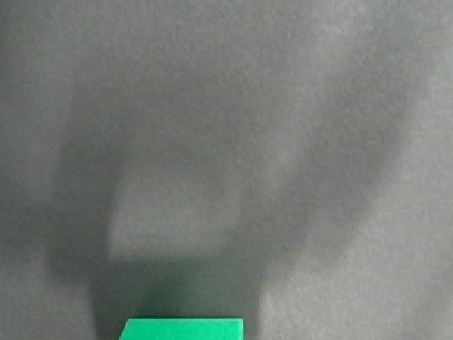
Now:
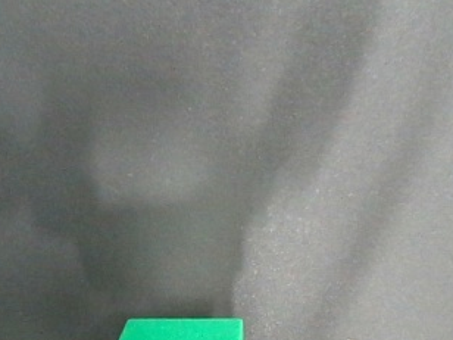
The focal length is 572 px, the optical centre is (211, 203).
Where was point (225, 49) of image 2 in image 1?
[205, 270]
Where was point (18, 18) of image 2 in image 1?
[8, 241]
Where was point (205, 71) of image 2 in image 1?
[185, 289]
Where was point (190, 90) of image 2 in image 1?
[171, 306]
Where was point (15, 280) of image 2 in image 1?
out of view
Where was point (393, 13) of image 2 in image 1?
[370, 239]
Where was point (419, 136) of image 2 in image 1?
out of view
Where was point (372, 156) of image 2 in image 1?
out of view
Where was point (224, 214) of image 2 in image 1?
out of view
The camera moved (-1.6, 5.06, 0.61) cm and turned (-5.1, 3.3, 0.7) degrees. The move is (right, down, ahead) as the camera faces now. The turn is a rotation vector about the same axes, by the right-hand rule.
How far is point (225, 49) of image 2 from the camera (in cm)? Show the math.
Match in image 1: (205, 270)
Lens distortion: small
With the camera's turn undone = (205, 270) rotated by (5.1, -3.3, -0.7) degrees = (173, 219)
Disparity in y = 219 - 49 = 170 px
Pixels from centre = 219 - 203 = 16 px
Depth = (focal length × move down - pixels from centre × move ahead) / disparity = (572 × 5.06 - 16 × 0.61) / 170 = (2894.32 - 9.76) / 170 = 2884.56 / 170 = 17.0 cm
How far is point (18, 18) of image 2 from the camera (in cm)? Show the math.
Match in image 1: (8, 241)
Lens distortion: small
With the camera's turn undone = (8, 241) rotated by (5.1, -3.3, -0.7) degrees = (-29, 193)
Disparity in y = 193 - 18 = 175 px
Pixels from centre = 193 - 203 = -10 px
Depth = (focal length × move down - pixels from centre × move ahead) / disparity = (572 × 5.06 - (-10) × 0.61) / 175 = (2894.32 - (-6.1)) / 175 = 2900.42 / 175 = 16.6 cm
